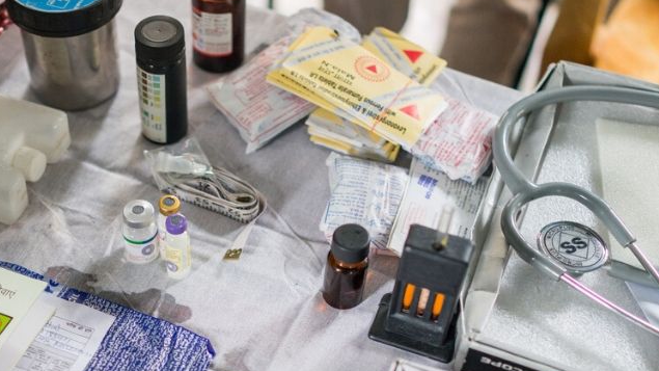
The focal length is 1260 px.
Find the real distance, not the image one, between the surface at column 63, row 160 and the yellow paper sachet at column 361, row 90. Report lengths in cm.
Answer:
22.6
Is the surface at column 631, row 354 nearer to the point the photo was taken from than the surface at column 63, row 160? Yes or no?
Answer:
Yes
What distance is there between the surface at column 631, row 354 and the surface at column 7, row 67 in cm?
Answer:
53.0
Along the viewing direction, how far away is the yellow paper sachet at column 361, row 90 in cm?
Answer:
90.9
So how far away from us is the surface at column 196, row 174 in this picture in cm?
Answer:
90.3
